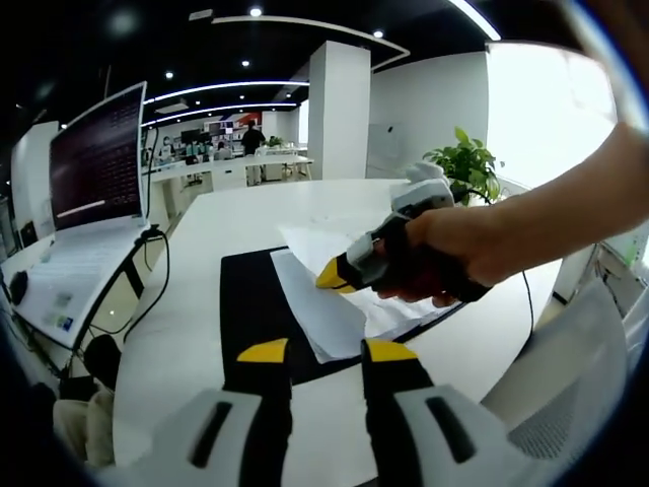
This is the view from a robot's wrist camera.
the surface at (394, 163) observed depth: 322.1 cm.
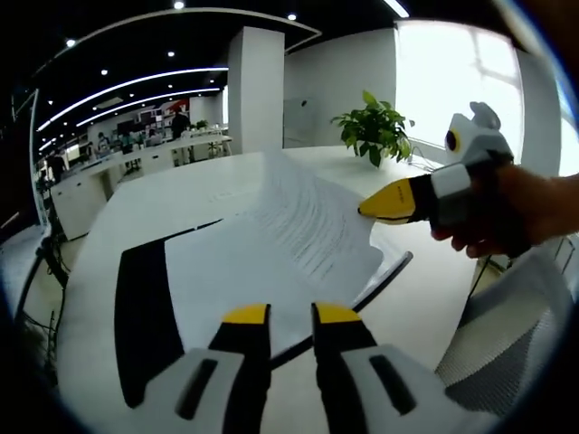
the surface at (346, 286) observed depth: 23.7 cm.
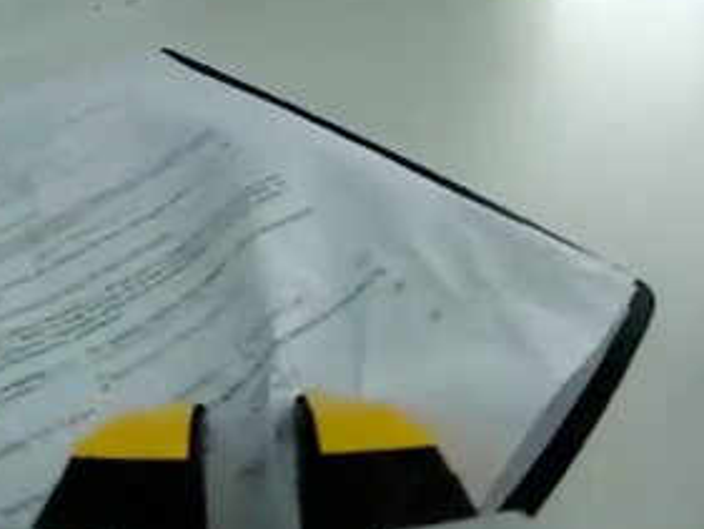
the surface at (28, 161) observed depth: 19.5 cm.
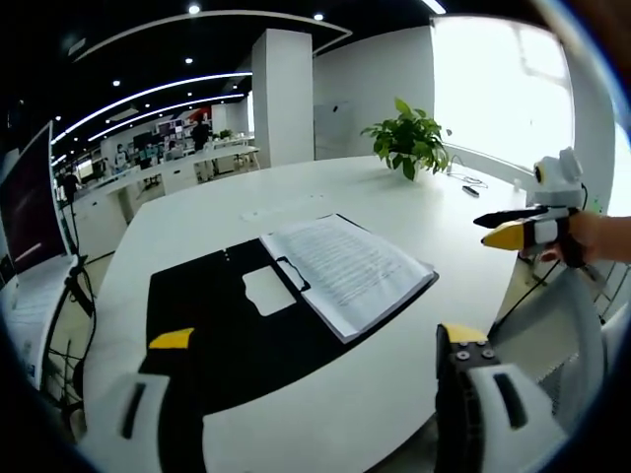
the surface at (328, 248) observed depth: 39.7 cm.
